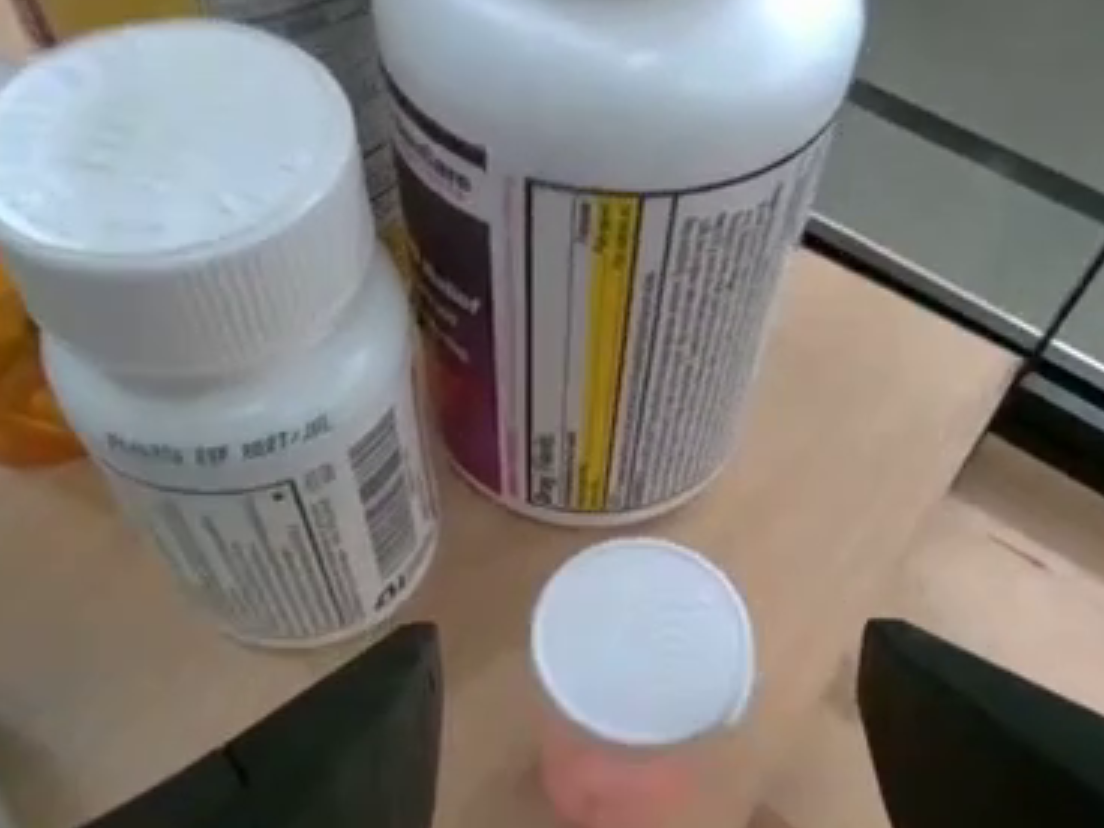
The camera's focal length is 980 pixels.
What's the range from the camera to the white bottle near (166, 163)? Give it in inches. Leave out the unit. 4
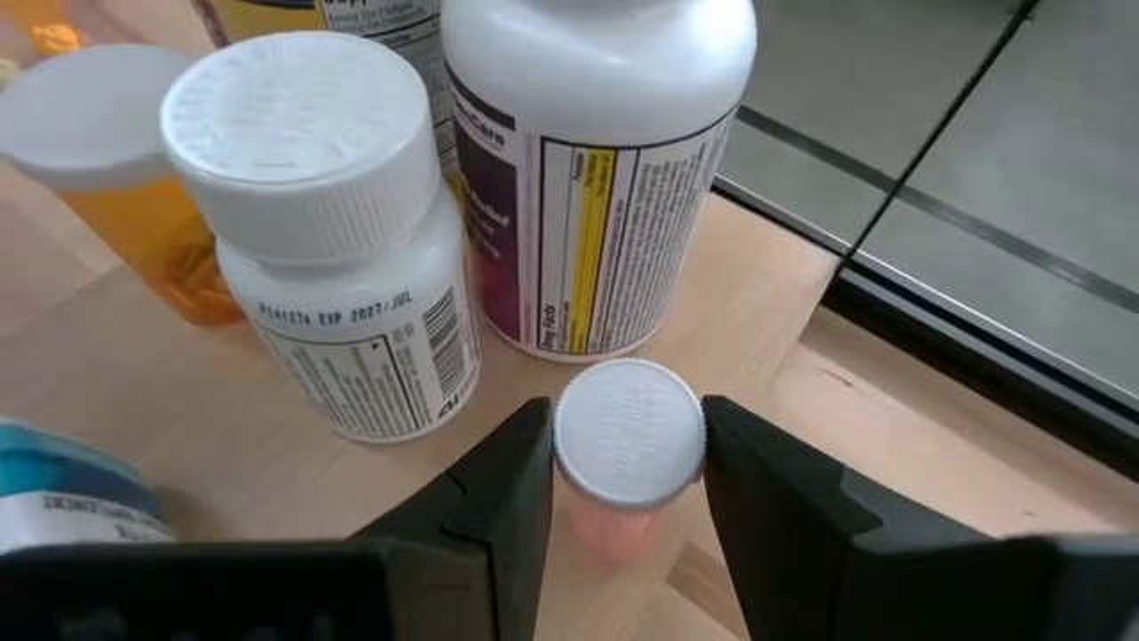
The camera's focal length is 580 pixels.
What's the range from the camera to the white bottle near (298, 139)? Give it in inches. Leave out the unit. 4
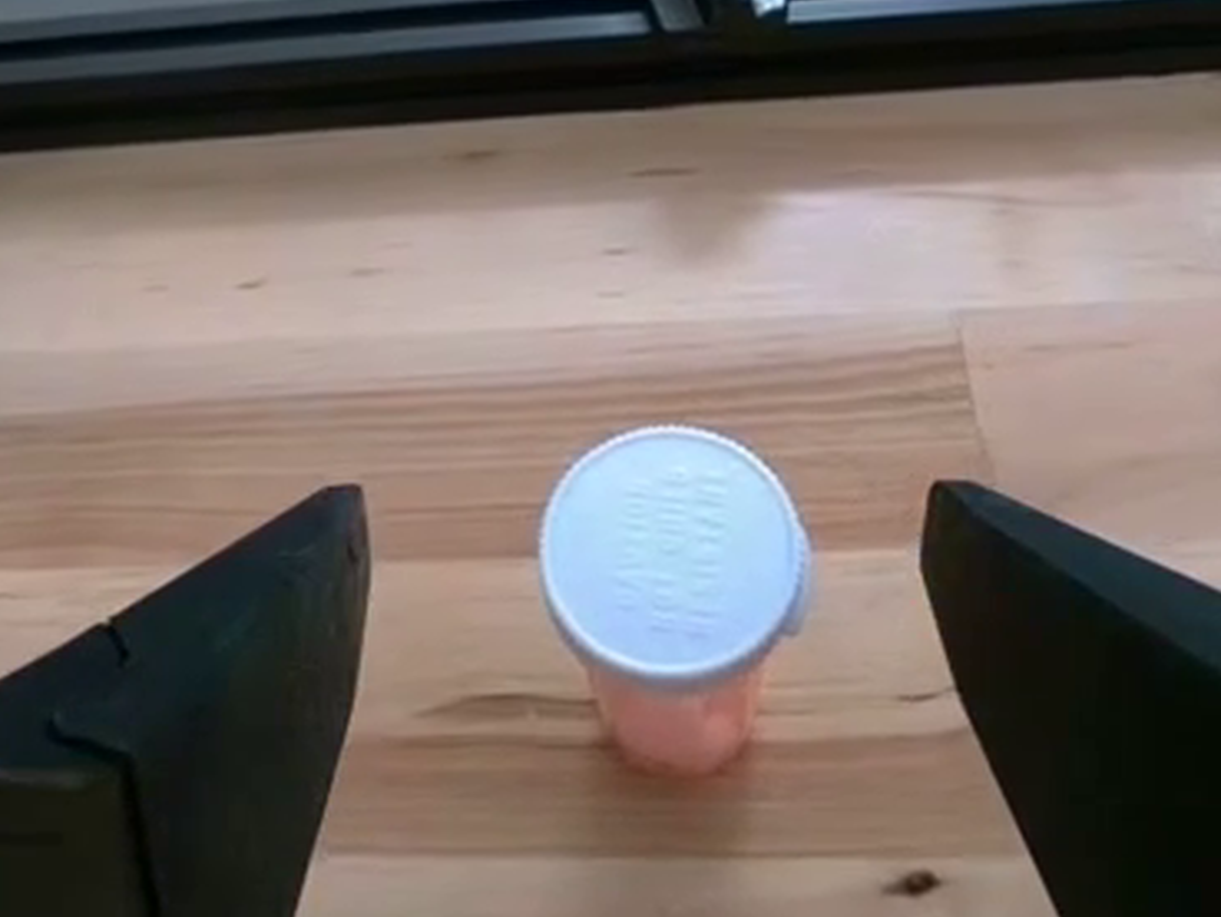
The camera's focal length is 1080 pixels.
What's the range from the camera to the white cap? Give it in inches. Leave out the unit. 4
